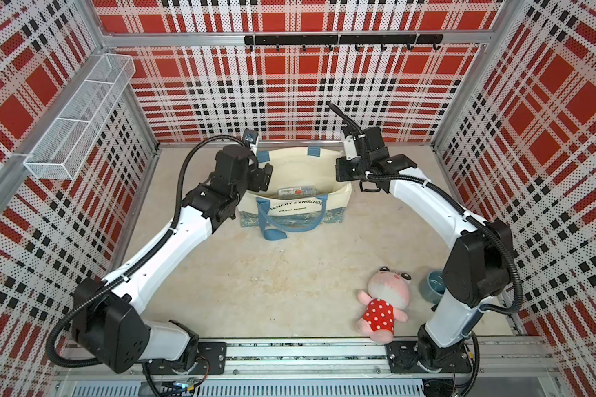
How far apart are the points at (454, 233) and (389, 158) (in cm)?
21.0
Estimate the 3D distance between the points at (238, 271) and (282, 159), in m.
0.368
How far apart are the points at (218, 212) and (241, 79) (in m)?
0.649
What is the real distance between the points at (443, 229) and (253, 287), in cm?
56.4
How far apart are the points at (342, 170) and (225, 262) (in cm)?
45.4
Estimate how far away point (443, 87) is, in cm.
107.3
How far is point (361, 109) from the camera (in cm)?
117.9
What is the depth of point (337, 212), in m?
0.979
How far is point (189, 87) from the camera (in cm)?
107.3
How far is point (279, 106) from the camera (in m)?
1.168
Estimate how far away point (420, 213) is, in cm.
56.8
